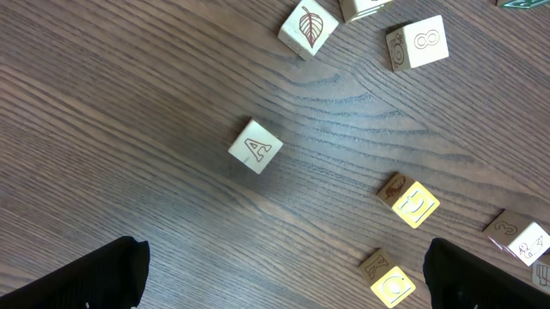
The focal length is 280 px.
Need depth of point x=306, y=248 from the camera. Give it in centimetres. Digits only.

25.7

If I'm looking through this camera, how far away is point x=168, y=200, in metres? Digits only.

0.241

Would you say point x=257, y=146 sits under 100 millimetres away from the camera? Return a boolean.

false

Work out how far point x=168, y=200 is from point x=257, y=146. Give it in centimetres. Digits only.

9.8

